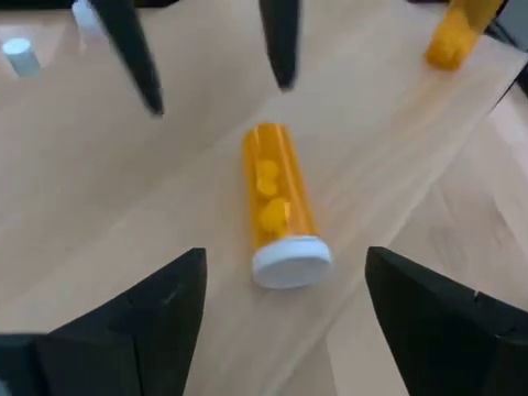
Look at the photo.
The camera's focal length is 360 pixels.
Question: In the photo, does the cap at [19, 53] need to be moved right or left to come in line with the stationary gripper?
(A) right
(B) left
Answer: A

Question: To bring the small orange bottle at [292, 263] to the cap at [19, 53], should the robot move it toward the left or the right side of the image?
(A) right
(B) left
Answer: B

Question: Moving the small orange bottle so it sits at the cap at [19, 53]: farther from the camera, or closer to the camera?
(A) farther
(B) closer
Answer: A

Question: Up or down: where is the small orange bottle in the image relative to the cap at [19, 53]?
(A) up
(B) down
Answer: B

